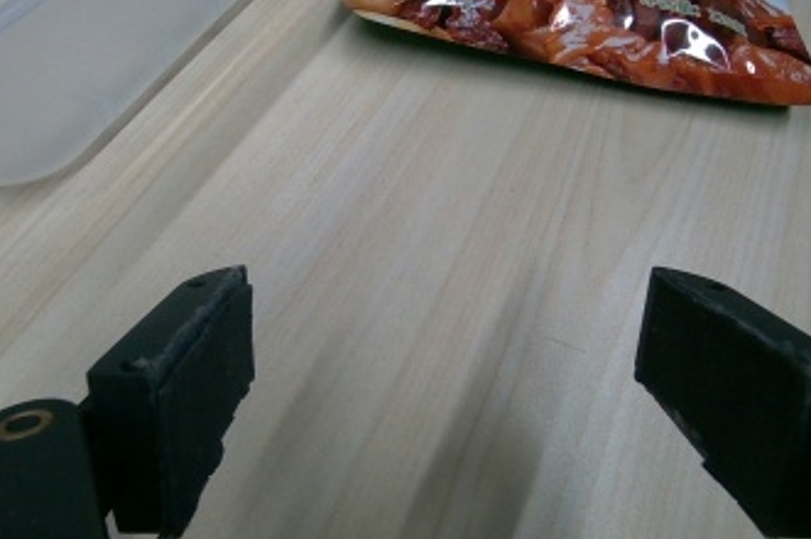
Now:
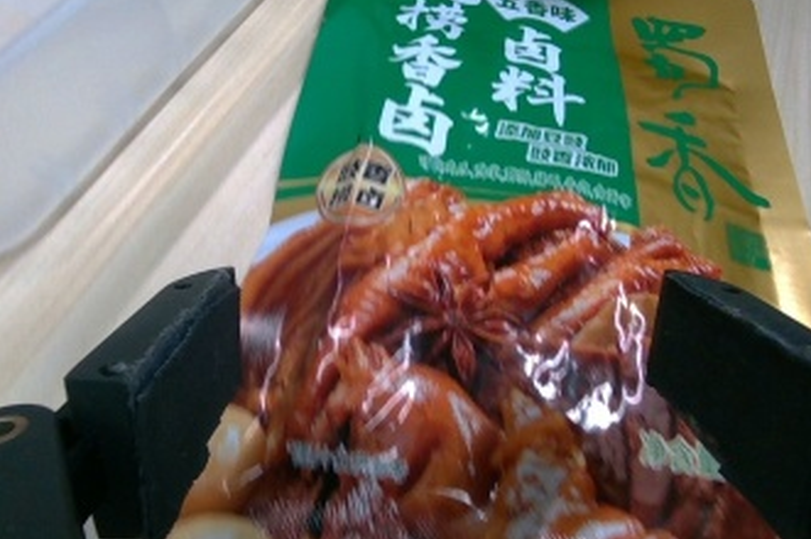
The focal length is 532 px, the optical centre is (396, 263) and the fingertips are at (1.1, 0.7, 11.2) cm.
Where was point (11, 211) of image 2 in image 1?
[54, 137]
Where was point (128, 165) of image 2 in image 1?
[165, 104]
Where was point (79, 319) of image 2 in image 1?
[116, 245]
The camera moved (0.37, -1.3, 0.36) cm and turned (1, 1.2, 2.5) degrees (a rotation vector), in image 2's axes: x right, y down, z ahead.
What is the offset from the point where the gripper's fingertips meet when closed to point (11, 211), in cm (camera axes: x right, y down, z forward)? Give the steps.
Match in image 1: (54, 137)
Lens distortion: small
Without the rotation = (54, 137) rotated by (-1, -1.2, -2.5) degrees = (34, 160)
Parallax in y = 160 - 211 = -51 px
Pixels from centre = 160 - 263 = -103 px
Depth = (focal length × move down - pixels from centre × move ahead) / parallax = (532 × (-1.3) - (-103) × 0.36) / (-51) = (-691.6 - (-37.08)) / (-51) = -654.52 / (-51) = 12.8 cm
Right of the camera = (x - centre x) × depth / focal length = (11 - 396) × 12.8 / 532 = -9.3 cm
Down from the camera = (y - centre y) × depth / focal length = (211 - 263) × 12.8 / 532 = -1.3 cm
Offset = (right, down, depth) - fingertips = (-9.3, -1.3, 12.8) - (1.1, 0.7, 11.2) = (-10.4, -2.0, 1.6) cm
Between the fingers? no
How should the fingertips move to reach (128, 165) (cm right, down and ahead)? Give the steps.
Match in image 1: (165, 104)
Lens distortion: small
Without the rotation = (165, 104) rotated by (-1, -1.2, -2.5) degrees = (146, 123)
Parallax in y = 123 - 165 = -42 px
Pixels from centre = 123 - 263 = -140 px
Depth = (focal length × move down - pixels from centre × move ahead) / parallax = (532 × (-1.3) - (-140) × 0.36) / (-42) = (-691.6 - (-50.4)) / (-42) = -641.2 / (-42) = 15.3 cm
Right of the camera = (x - centre x) × depth / focal length = (128 - 396) × 15.3 / 532 = -7.7 cm
Down from the camera = (y - centre y) × depth / focal length = (165 - 263) × 15.3 / 532 = -2.8 cm
Offset = (right, down, depth) - fingertips = (-7.7, -2.8, 15.3) - (1.1, 0.7, 11.2) = (-8.8, -3.5, 4.1) cm
Between the fingers? no
